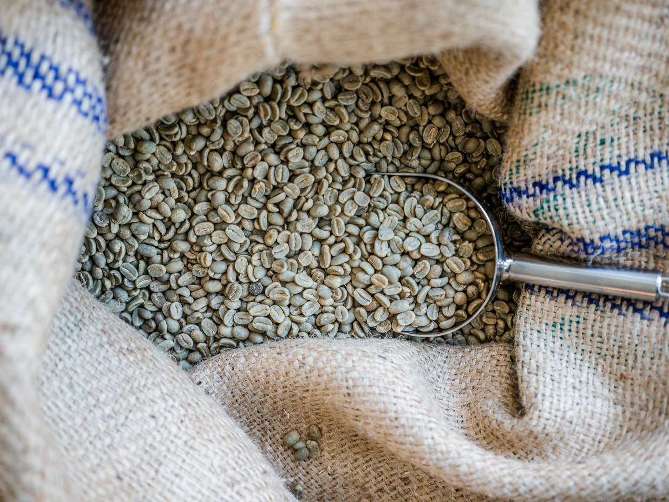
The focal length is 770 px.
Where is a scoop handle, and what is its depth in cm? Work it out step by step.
Position in the image: (583, 277)
Edges: (499, 265), (666, 293)
Span in pixels = √((666 - 499)² + (293 - 265)²) = 169 px
Physical span ≈ 8.2 cm
Depth = focal length × physical span / span in pixels = 770 × 8.2 / 169 = 37.4 cm
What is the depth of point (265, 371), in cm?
40.2
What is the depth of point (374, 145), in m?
0.413
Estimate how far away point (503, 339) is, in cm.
41.6
